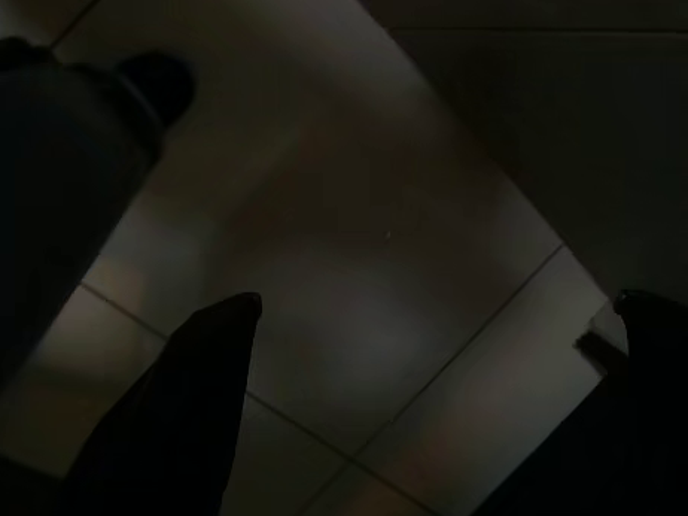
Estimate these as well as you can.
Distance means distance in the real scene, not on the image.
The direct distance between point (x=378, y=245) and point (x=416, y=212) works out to 0.06 m.
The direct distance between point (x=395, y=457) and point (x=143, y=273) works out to 0.42 m.
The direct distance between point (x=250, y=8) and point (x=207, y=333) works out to 0.54 m.
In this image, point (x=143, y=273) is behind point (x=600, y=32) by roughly 0.36 m.
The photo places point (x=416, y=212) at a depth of 0.70 m.
